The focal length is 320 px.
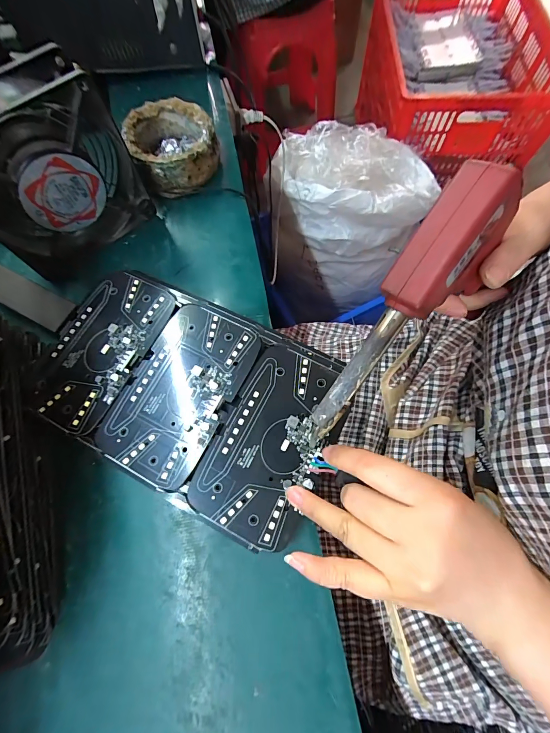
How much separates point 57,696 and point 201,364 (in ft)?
0.734

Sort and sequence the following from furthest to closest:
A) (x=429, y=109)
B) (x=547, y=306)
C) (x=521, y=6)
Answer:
(x=521, y=6) → (x=429, y=109) → (x=547, y=306)

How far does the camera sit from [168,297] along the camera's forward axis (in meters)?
0.268

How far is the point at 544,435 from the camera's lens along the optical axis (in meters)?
0.157

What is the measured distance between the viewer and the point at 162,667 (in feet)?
0.654

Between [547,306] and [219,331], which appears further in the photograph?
[219,331]

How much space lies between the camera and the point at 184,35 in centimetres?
34.8

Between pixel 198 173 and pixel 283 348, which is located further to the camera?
pixel 198 173

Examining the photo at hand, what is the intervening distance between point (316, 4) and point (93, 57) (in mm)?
1009

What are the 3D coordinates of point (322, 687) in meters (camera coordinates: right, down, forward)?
(0.028, 0.192, 0.192)

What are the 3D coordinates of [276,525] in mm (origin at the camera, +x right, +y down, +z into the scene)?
(1, 104, 211)

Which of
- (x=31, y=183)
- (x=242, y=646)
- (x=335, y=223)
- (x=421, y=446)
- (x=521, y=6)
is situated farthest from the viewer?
(x=521, y=6)

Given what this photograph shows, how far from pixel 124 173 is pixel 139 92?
19.3 centimetres

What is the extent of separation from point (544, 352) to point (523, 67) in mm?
1506

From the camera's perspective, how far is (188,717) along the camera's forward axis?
0.190 meters

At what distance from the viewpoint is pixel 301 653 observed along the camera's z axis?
19.9 centimetres

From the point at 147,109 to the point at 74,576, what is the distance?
1.308 feet

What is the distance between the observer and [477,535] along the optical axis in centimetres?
15.6

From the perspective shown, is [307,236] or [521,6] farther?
[521,6]

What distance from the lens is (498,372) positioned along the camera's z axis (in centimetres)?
20.0

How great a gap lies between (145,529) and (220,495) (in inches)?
2.33

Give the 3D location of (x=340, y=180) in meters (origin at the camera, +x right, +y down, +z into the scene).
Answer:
(0.131, -0.373, 0.647)

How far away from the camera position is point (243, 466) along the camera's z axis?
0.223m
